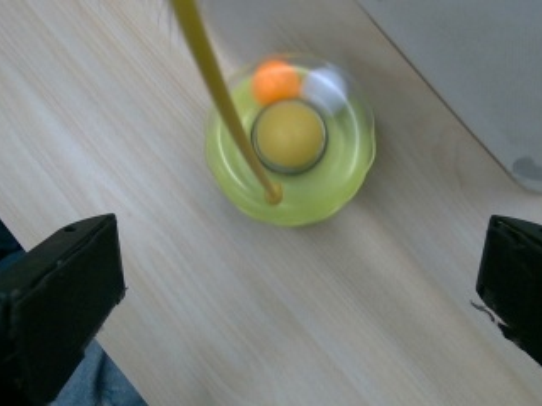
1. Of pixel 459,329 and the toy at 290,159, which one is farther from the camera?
pixel 459,329
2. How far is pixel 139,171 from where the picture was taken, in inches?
9.3 inches
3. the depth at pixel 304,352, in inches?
9.0 inches
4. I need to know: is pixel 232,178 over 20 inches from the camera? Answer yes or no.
no
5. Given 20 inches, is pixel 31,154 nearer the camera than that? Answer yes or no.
yes
